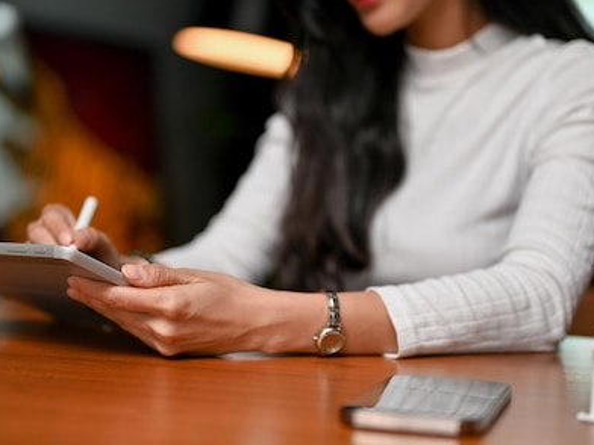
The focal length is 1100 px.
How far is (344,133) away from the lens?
5.66 feet

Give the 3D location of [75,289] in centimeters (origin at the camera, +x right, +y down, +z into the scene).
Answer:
(-22, 7, 107)

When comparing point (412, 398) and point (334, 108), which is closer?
point (412, 398)

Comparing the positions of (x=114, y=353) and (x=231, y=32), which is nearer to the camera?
(x=114, y=353)

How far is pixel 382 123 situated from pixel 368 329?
2.20 feet

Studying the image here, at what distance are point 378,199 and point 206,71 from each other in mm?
2595

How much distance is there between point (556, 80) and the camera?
1.53 metres

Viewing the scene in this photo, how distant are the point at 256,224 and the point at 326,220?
6.7 inches

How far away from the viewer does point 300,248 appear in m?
1.72

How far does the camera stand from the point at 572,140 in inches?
55.7

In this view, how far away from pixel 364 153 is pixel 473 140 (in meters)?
0.17

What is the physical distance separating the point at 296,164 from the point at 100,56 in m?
2.01

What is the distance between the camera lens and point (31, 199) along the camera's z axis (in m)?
3.16

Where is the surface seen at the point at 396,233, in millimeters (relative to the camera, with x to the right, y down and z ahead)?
(148, 17, 1642)

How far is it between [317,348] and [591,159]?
1.60 ft

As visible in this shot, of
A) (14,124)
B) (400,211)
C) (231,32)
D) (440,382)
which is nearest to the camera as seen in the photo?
(440,382)

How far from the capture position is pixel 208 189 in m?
4.15

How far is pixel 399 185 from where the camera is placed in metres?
1.69

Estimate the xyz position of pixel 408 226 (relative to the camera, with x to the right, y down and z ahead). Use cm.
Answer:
(16, 1, 164)

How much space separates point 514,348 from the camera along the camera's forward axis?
1.23m

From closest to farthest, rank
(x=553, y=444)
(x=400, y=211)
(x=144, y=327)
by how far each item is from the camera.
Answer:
1. (x=553, y=444)
2. (x=144, y=327)
3. (x=400, y=211)

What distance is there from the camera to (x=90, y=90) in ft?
11.4

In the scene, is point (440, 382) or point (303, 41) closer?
point (440, 382)
